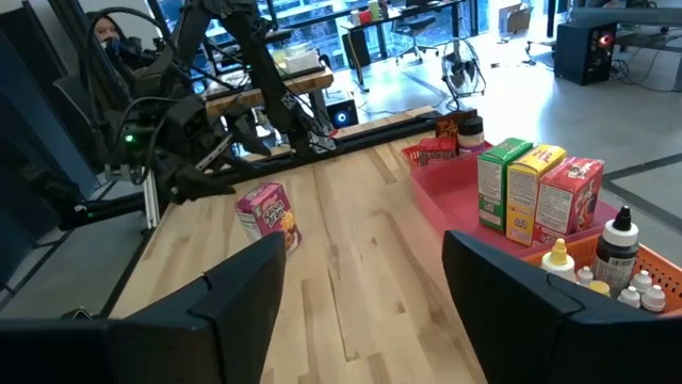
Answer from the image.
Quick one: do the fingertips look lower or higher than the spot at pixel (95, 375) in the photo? higher
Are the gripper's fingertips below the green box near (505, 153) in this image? yes
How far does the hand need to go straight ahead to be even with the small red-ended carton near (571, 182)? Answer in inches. 11 inches
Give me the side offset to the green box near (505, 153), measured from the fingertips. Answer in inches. 9 inches right
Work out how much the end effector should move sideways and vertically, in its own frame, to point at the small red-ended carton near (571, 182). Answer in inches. 10 inches right, then 3 inches down
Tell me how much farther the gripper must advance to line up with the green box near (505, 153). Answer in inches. 14 inches
